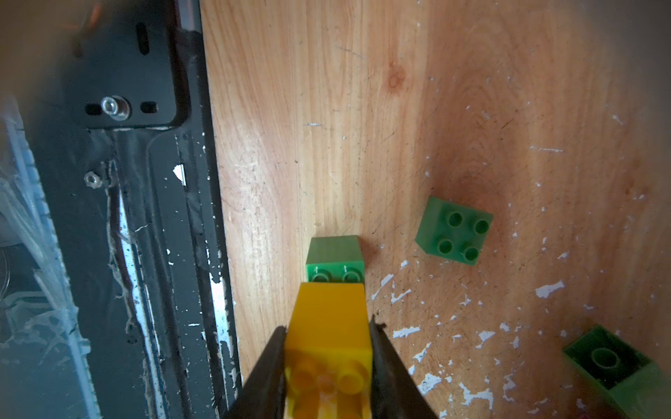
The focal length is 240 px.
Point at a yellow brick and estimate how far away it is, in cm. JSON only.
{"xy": [327, 345], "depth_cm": 7.8}
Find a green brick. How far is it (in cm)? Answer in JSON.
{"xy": [455, 226], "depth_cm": 13.7}
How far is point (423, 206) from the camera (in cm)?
15.5
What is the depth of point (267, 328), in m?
0.176
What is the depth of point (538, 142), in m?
0.146
